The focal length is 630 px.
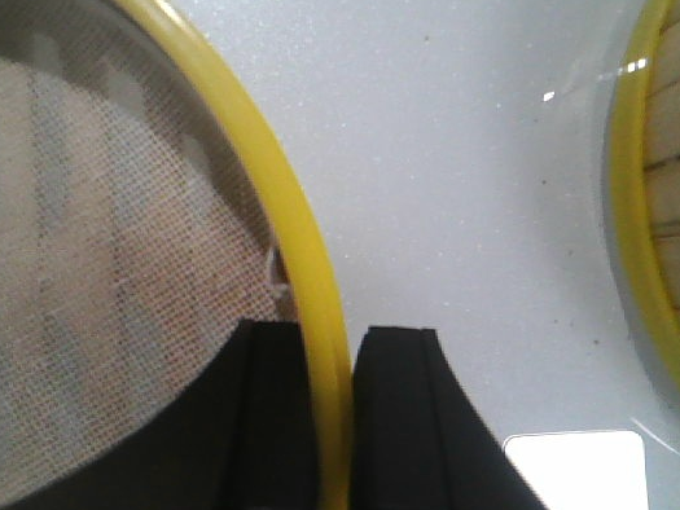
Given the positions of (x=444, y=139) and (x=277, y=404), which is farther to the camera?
(x=444, y=139)

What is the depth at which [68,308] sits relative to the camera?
14.7 centimetres

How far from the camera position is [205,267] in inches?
5.81

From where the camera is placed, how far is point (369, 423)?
88mm

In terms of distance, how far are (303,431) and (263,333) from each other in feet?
0.089

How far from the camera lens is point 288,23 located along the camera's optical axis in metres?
0.175

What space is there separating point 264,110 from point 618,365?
12.0 centimetres

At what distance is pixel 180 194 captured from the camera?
5.79 inches

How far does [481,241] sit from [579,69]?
0.188ft

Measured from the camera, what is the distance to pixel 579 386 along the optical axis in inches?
6.92

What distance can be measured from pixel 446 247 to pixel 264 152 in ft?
0.272

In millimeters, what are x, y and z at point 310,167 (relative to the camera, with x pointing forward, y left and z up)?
(174, 8, 24)

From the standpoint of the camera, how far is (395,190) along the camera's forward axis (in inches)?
6.89

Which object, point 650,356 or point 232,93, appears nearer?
point 232,93

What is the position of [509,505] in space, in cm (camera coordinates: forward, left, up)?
(7.4, -1.9, -2.8)

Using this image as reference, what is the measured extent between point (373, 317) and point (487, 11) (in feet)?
0.304

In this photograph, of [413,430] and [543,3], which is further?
[543,3]

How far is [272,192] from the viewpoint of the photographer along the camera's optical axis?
0.104 meters

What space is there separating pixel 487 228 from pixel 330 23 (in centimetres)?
7.2

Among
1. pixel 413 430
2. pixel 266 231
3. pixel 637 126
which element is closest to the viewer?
pixel 413 430

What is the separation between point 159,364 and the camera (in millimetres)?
148

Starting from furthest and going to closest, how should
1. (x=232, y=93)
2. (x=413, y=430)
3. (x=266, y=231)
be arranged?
1. (x=266, y=231)
2. (x=232, y=93)
3. (x=413, y=430)

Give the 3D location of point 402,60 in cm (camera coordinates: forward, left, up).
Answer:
(17.7, -1.7, 5.5)
